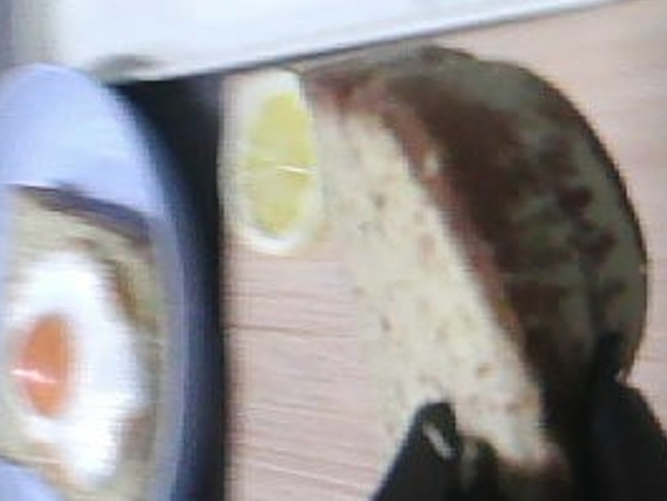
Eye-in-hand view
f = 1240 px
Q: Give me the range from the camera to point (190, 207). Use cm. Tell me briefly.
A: About 44.1 centimetres from the camera.
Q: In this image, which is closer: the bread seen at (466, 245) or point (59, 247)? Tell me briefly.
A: The closer one is the bread seen at (466, 245).
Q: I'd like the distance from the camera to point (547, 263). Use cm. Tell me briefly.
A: Roughly 10.5 centimetres.
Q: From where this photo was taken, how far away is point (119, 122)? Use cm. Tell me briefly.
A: That's 45.5 centimetres.
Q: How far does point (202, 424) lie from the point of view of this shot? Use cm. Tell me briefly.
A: Point (202, 424) sits about 41.8 centimetres away.
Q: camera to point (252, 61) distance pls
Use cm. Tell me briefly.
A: That's 40.2 centimetres.
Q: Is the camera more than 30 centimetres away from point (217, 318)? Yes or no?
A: yes
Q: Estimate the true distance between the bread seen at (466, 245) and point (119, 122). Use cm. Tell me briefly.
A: Roughly 36.5 centimetres.
